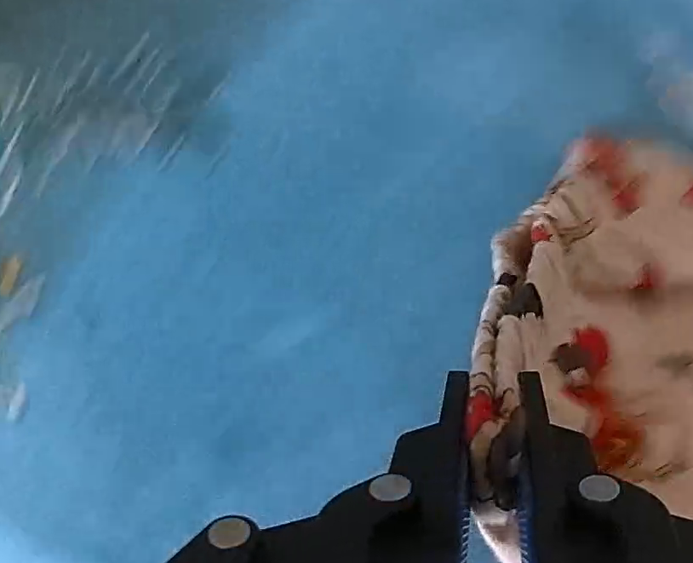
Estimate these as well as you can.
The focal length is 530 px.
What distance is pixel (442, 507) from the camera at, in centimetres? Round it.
Maybe 8 centimetres.
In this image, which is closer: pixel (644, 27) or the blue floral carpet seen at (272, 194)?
It's the blue floral carpet seen at (272, 194).
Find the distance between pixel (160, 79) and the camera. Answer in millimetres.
Close to 214 millimetres.
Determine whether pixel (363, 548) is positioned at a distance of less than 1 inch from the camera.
nope
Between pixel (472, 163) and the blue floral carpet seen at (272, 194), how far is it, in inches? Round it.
I get 4 inches.
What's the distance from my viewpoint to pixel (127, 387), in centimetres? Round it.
The depth is 17 centimetres.
